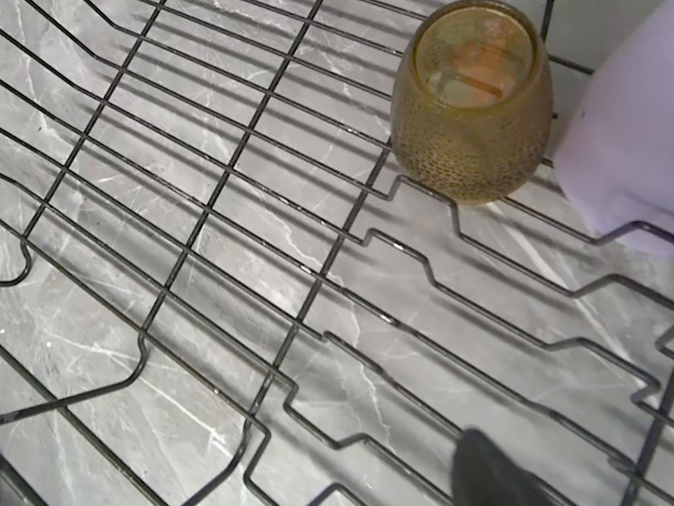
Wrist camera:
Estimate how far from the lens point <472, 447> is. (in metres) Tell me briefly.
Its depth is about 0.101 m.
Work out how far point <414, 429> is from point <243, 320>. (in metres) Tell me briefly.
I'd say 0.102 m.
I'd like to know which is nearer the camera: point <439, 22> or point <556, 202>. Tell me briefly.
Point <439, 22> is nearer.
